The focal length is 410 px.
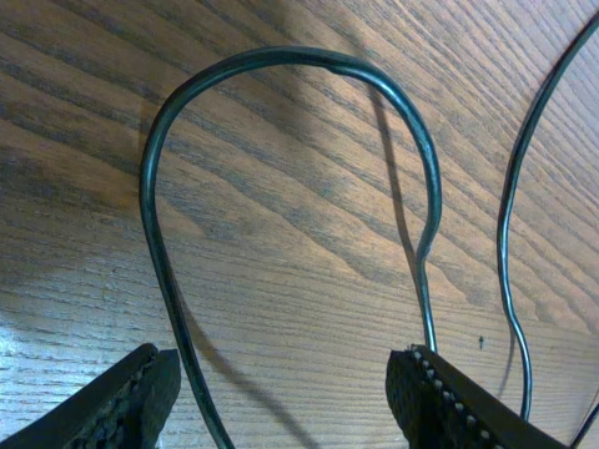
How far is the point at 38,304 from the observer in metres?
0.114

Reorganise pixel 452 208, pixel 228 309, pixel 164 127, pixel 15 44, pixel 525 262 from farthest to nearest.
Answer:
pixel 525 262 > pixel 452 208 > pixel 228 309 > pixel 164 127 > pixel 15 44

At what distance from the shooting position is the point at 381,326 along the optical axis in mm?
197

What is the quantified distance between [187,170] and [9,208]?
50 mm

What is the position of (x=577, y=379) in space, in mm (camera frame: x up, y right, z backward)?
(-130, 232, -344)

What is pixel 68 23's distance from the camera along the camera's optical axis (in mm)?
103

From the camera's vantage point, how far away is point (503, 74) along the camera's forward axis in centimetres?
20.4

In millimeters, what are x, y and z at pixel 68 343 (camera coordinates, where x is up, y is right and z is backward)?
(-37, -71, -121)

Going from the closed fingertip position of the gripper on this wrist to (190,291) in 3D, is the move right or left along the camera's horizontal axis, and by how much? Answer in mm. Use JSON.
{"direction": "left", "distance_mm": 34}

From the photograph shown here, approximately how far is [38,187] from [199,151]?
0.154 feet

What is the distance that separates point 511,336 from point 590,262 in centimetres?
9.8

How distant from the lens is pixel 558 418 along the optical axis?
1.120ft

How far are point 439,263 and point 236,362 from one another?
0.115m

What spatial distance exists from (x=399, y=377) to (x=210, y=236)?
76mm

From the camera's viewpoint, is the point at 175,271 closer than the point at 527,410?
Yes

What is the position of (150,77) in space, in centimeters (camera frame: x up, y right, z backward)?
(4.3, -4.4, -11.7)

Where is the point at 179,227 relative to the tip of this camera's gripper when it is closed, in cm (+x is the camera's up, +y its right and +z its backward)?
(3.3, -3.5, -3.7)

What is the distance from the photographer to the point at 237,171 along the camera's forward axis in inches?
5.47

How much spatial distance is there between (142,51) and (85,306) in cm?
7.8

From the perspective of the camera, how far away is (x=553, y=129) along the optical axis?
0.239m

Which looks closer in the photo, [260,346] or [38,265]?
[38,265]

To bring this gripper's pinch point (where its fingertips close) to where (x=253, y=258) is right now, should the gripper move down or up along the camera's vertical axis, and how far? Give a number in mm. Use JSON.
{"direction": "up", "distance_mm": 21}

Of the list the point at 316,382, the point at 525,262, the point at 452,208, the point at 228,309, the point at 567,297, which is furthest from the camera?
the point at 567,297

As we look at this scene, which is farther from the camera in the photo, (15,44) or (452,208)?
(452,208)

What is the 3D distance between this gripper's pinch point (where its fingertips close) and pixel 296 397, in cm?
9.3

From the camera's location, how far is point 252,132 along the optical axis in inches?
5.46

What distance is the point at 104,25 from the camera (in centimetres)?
10.8
